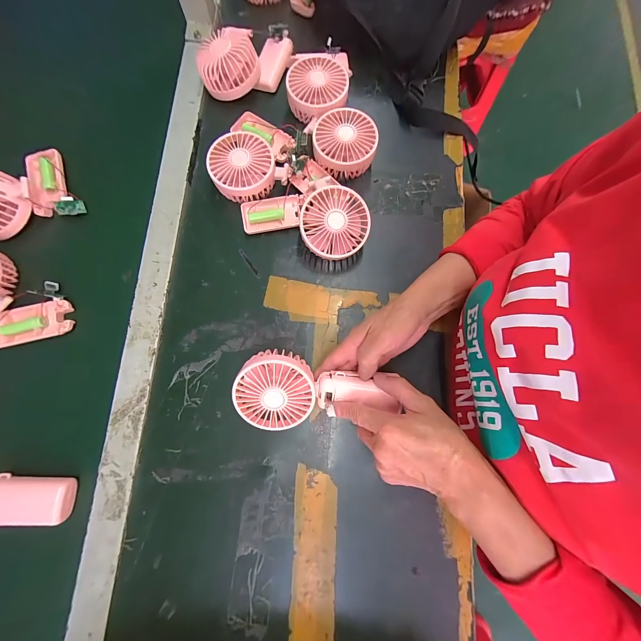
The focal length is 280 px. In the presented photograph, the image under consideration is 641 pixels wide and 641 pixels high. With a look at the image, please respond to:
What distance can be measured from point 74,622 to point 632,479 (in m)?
0.502

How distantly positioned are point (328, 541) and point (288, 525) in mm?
50

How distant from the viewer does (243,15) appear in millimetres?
456

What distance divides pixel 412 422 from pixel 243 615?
0.291 meters

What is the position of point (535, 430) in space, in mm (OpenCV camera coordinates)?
(150, 77, 192)

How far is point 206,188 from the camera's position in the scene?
396 mm

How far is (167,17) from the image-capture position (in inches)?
27.08

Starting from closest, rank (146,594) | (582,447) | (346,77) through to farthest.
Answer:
(582,447), (146,594), (346,77)

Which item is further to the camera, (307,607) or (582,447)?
(307,607)

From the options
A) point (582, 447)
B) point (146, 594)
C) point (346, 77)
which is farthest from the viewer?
point (346, 77)

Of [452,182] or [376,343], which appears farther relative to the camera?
[452,182]

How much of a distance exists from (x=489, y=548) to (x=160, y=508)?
338 millimetres

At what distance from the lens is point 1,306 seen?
33.4 centimetres

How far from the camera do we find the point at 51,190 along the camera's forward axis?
37.3 centimetres

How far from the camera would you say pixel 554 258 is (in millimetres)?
210

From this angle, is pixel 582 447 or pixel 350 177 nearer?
pixel 582 447

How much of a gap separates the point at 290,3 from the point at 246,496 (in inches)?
28.45

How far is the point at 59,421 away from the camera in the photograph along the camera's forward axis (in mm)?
353

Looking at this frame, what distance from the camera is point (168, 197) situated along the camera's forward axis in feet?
1.232

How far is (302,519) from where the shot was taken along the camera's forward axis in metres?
0.320

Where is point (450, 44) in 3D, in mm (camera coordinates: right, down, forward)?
(199, -424, 422)

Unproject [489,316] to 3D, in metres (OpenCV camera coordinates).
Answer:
(0.140, -0.003, 0.227)

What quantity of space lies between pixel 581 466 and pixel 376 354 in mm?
159
